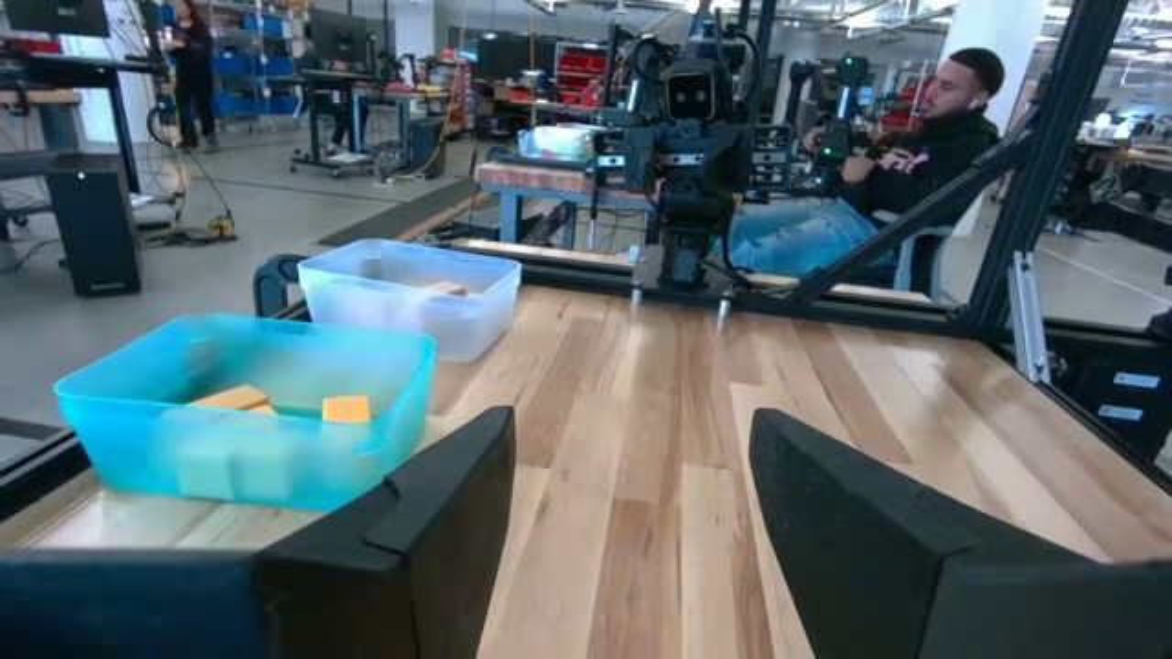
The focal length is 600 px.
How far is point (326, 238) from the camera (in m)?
3.798
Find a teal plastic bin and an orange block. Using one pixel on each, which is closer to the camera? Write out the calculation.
Teal plastic bin: at (176, 449), depth: about 32.4 cm
Orange block: at (343, 403), depth: about 39.8 cm
Comparison: 32.4 < 39.8
Closer to the camera: teal plastic bin
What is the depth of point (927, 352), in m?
0.656
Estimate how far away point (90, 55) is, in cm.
325.2
